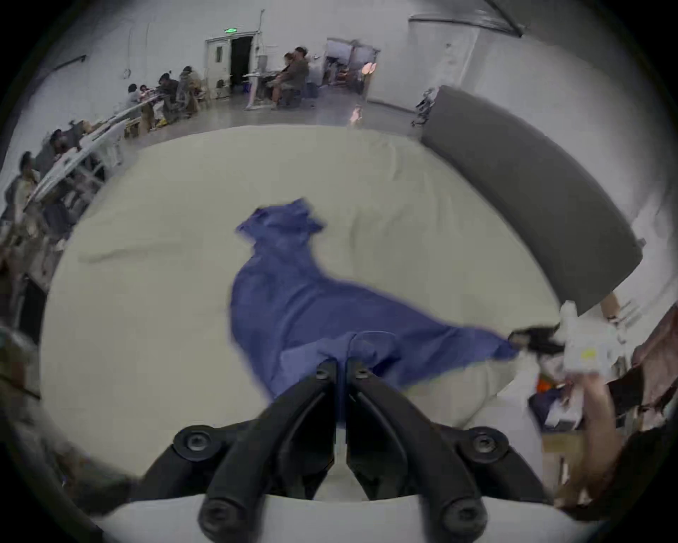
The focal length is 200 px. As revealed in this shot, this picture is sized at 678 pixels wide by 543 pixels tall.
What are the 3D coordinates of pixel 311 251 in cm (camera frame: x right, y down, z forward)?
(-5.9, -4.5, 42.8)

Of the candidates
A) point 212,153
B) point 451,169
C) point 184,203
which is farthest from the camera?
point 451,169

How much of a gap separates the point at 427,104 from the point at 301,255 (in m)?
5.510

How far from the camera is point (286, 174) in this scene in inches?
23.44

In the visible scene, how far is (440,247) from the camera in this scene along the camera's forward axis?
1.700 feet

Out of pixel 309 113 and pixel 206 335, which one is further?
pixel 309 113

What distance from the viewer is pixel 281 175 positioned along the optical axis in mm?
588

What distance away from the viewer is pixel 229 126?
2184 millimetres

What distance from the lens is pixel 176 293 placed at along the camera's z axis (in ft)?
1.040

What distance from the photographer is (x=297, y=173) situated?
607 mm

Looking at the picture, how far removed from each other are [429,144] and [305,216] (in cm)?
120.9

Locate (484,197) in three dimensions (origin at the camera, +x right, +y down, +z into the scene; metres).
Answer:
(0.771, -0.395, 0.841)

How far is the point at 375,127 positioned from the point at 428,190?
3.350 m

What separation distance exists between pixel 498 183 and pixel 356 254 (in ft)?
3.036

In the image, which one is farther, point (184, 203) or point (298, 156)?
point (298, 156)

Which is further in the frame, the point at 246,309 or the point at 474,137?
the point at 474,137

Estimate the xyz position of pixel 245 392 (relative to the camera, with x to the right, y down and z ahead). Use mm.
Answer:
(-147, 189, 257)

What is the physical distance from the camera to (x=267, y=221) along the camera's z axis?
444 millimetres

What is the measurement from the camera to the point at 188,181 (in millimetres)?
516

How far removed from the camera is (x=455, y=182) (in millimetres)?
837

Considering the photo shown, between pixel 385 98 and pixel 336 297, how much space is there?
26.356 ft

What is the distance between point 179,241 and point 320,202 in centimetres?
38.3

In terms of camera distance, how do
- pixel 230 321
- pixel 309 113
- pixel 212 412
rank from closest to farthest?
pixel 212 412 < pixel 230 321 < pixel 309 113
